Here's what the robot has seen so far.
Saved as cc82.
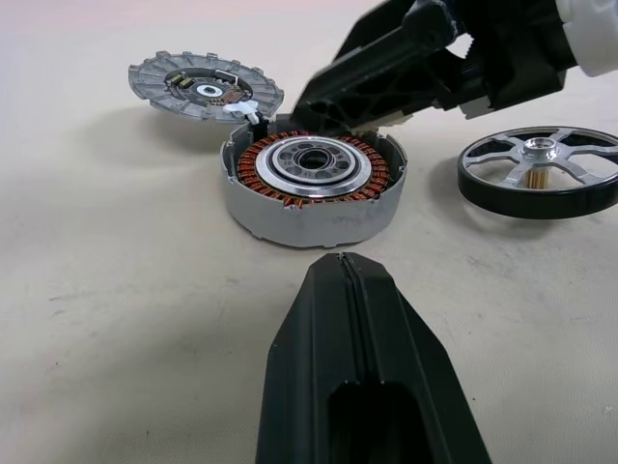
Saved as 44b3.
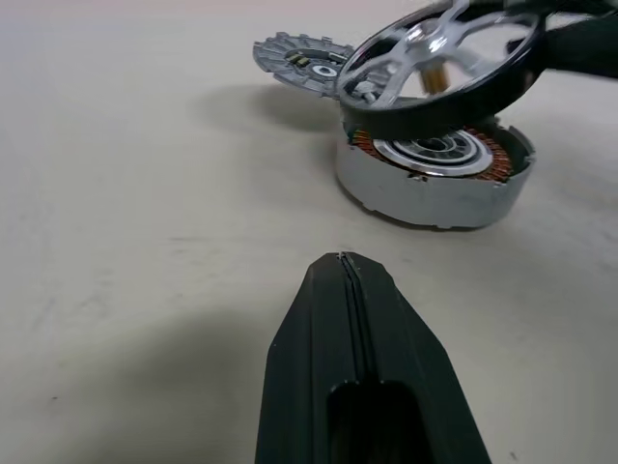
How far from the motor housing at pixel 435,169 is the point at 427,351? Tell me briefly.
12.1 centimeters or so.
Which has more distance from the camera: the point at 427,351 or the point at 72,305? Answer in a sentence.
The point at 72,305 is further.
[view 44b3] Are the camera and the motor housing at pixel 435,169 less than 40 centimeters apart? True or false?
True
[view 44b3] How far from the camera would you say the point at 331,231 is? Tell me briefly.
Approximately 16.8 centimeters.
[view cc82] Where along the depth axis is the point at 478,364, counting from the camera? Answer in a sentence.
I'd estimate 13.9 centimeters.
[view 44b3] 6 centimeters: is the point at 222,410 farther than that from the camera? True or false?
True
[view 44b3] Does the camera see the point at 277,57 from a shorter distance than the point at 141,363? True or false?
False
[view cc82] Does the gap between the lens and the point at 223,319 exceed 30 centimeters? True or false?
False
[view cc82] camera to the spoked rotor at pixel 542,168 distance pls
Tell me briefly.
Somewhere near 19.8 centimeters.
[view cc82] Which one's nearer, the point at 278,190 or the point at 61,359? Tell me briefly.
The point at 61,359.
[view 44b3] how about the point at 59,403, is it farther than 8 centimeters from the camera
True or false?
True
